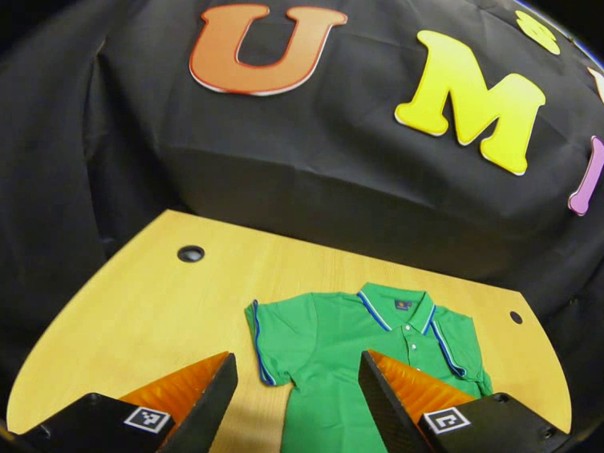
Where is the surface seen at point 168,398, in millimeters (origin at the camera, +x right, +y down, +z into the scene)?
(-58, 81, 74)

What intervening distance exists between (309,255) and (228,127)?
32.7 cm

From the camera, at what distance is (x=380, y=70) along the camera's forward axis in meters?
0.365

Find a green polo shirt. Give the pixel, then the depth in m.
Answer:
[347,386], 0.253 m

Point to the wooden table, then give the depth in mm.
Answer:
(147,313), 292 mm

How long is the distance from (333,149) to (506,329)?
23.27 inches

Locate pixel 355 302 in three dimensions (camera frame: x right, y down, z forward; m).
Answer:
(0.092, 0.145, 0.410)

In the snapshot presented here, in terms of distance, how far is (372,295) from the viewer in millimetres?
424

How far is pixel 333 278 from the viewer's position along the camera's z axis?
460mm

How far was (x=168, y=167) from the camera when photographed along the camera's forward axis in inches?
19.02

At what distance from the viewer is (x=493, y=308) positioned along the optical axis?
1.548 feet

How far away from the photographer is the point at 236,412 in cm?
19.7

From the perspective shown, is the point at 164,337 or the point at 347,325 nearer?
the point at 164,337

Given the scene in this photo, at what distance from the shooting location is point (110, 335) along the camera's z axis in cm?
23.8

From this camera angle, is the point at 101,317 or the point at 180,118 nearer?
the point at 101,317

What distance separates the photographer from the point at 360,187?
0.472m

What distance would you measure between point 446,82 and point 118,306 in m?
0.693

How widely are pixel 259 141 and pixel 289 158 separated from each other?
67 mm

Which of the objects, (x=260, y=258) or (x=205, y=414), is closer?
(x=205, y=414)
